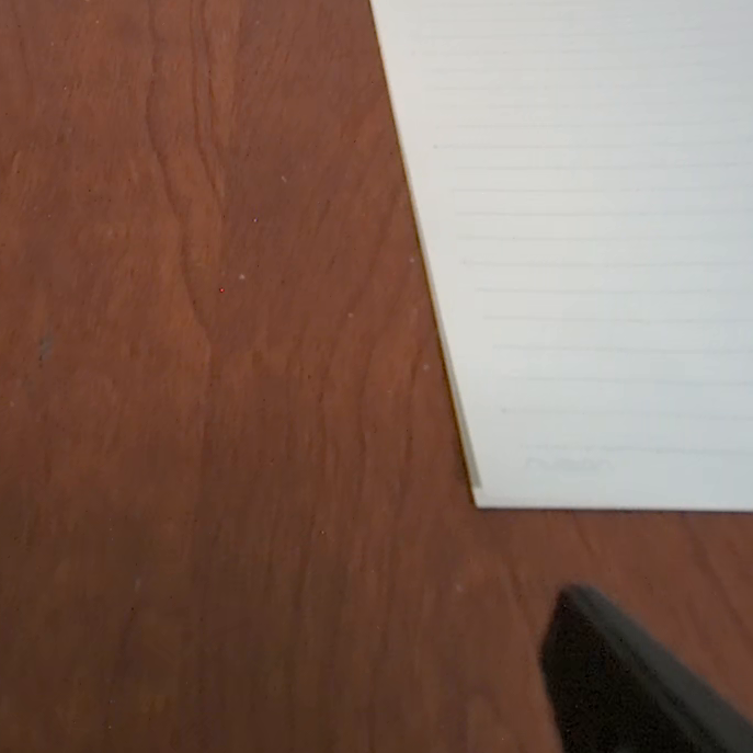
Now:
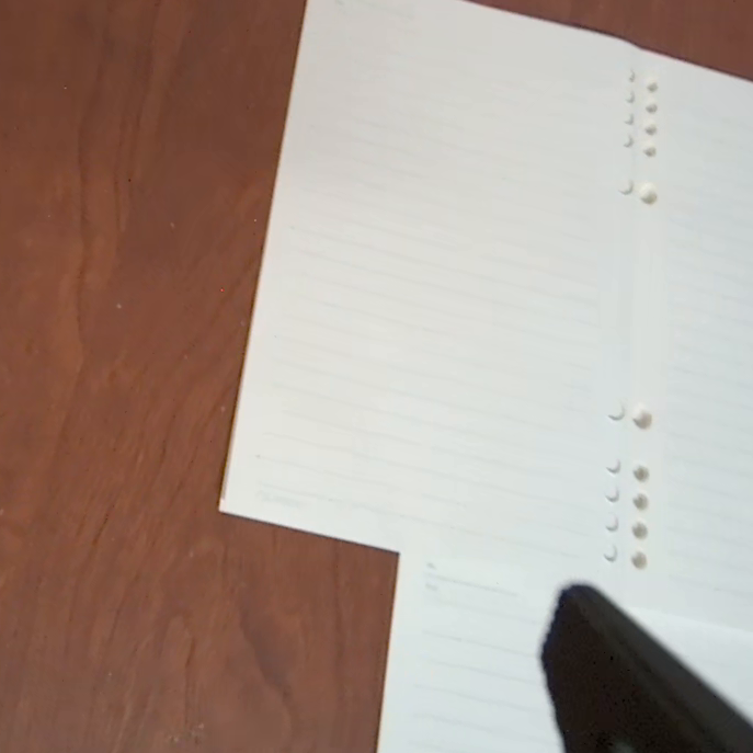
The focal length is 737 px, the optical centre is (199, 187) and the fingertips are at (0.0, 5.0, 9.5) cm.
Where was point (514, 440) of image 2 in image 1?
out of view
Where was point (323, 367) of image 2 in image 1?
[544, 282]
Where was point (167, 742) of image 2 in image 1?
out of view
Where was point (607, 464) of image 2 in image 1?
out of view
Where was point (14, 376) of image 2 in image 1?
[121, 389]
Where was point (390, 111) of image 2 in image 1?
[498, 19]
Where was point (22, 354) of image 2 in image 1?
[126, 359]
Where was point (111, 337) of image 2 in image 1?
[241, 314]
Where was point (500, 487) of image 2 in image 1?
out of view
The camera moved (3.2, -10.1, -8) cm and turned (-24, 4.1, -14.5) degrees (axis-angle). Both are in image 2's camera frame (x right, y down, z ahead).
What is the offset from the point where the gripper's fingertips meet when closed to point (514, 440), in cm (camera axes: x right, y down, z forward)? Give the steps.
Match in image 1: out of view, so can't triangulate
Depth by eye ≈ 28.0 cm
Right of the camera ≈ 12.0 cm
Down from the camera ≈ 9.0 cm
From the fingertips = (right, down, depth) - fingertips = (12.0, 9.0, 28.0) - (0.0, 5.0, 9.5) = (12.0, 4.0, 18.5) cm
Is that point where the fingertips would close? no
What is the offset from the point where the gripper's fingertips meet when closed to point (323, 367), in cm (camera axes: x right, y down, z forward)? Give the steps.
Match in image 1: (544, 282)
Lens distortion: small
With the camera's turn undone = (544, 282) rotated by (24, -4.1, 14.5) degrees = (490, 49)
Disparity in y = 49 - 367 = -318 px
Pixels from centre = 49 - 187 = -138 px
Depth = (focal length · move down - pixels from centre · move ahead) / disparity = (737 · (-10.1) - (-138) · (-8)) / (-318) = (-7443.7 - 1104) / (-318) = -8547.7 / (-318) = 26.9 cm
Right of the camera ≈ 4.6 cm
Down from the camera ≈ 6.1 cm
From the fingertips = (right, down, depth) - fingertips = (4.6, 6.1, 26.9) - (0.0, 5.0, 9.5) = (4.6, 1.1, 17.4) cm
Is that point where the fingertips would close? no
